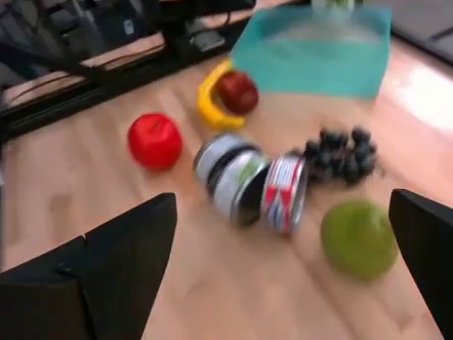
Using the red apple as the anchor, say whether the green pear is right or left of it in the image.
Right
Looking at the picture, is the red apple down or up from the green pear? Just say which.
Up
